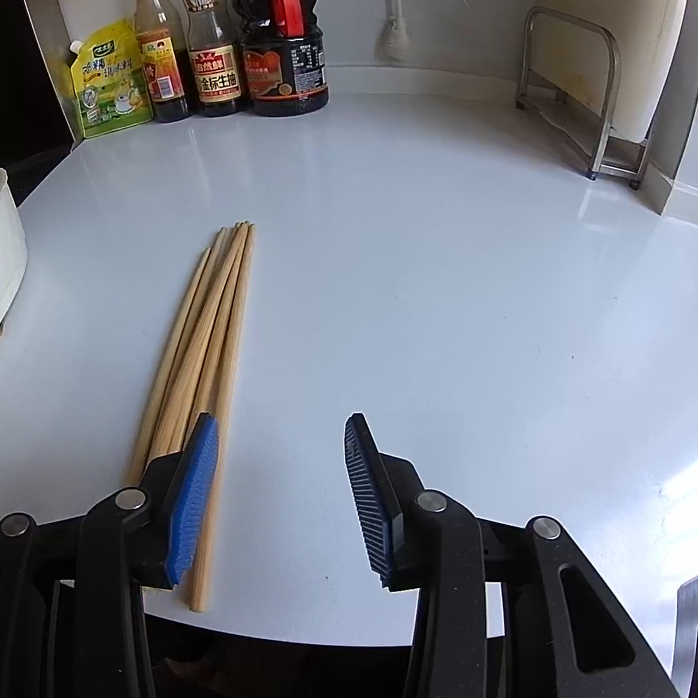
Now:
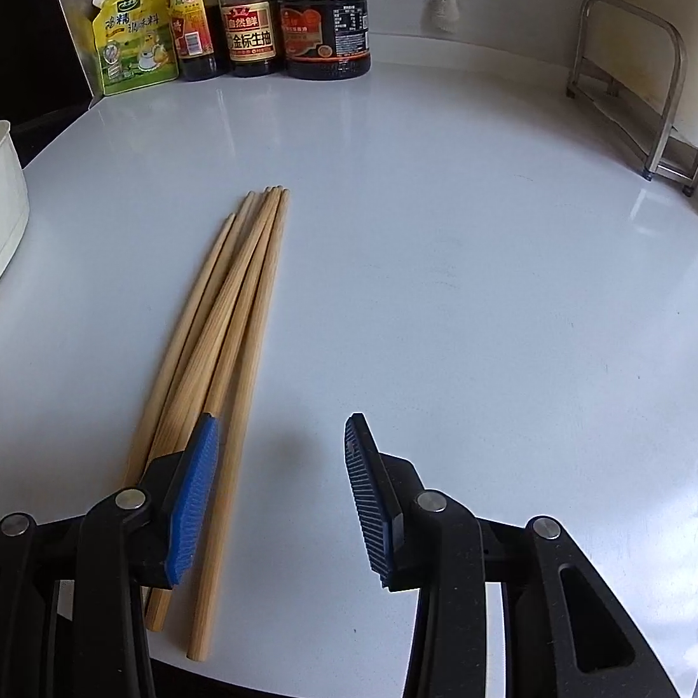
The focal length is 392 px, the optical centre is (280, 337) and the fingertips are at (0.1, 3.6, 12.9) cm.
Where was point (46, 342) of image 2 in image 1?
[53, 366]
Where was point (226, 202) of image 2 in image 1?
[202, 237]
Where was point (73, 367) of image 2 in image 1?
[78, 386]
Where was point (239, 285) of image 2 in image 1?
[216, 307]
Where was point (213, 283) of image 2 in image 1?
[195, 307]
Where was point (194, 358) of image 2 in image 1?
[182, 372]
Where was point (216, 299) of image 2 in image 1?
[198, 320]
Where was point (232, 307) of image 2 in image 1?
[211, 326]
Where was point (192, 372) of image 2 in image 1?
[181, 383]
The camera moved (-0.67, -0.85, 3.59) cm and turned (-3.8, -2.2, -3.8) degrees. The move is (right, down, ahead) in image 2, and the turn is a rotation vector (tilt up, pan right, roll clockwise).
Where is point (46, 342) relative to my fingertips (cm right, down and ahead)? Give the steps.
In image 1: (53, 366)
Lens distortion: noticeable, but triangulation still works here
Corrected for the turn = (53, 366) rotated by (3.8, 2.2, 3.8) degrees = (72, 325)
Disparity in x = 72 − 46 = 26 px
Pixels from centre = 72 − 280 = -208 px
Depth = (focal length × move right − pixels from centre × move ahead) ÷ disparity = (392 × (-0.67) − (-208) × 3.59) ÷ 26 = (-262.64 − (-746.72)) ÷ 26 = 484.08 ÷ 26 = 18.6 cm
Right of the camera ≈ -12.8 cm
Down from the camera ≈ 0.3 cm
From the fingertips = (right, down, depth) − fingertips = (-12.8, 0.3, 18.6) − (0.1, 3.6, 12.9) = (-12.9, -3.3, 5.7) cm
Would closing now pinch that exact spot? no
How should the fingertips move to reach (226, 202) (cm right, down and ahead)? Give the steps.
In image 1: (202, 237)
Lens distortion: small
Corrected for the turn = (202, 237) rotated by (3.8, 2.2, 3.8) degrees = (224, 205)
Disparity in y = 205 − 202 = 3 px, too small to triangulate
Depth by eye ≈ 23.5 cm
Right of the camera ≈ -3.4 cm
Down from the camera ≈ -8.5 cm
From the fingertips = (right, down, depth) − fingertips = (-3.4, -8.5, 23.5) − (0.1, 3.6, 12.9) = (-3.5, -12.1, 10.6) cm
Would closing now pinch that exact spot? no
